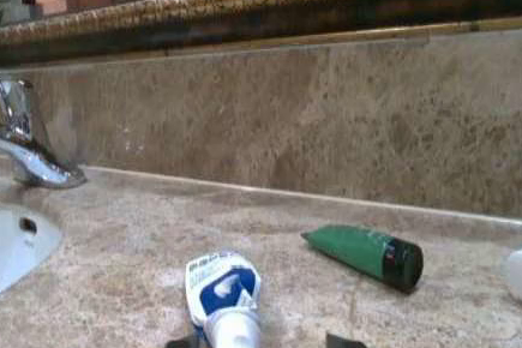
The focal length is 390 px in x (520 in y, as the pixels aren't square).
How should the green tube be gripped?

Gently around its middle, without squeezing.

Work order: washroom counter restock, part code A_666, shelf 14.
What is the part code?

The part code is A_666.

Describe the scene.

A brown, stone-patterned counter has a white basin and a metal fixture on its left side. A white and blue item with a white cap lies at the bottom, and a green tube with a black end lies to the right. A matching stone-patterned backsplash runs behind them, with an ornate gold and dark edge above.

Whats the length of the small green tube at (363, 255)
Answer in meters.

approximately 0.090 metres

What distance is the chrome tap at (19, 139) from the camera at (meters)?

approximately 0.546 metres

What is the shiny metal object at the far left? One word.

Tap

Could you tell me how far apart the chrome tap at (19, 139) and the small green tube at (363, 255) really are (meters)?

approximately 0.488 metres

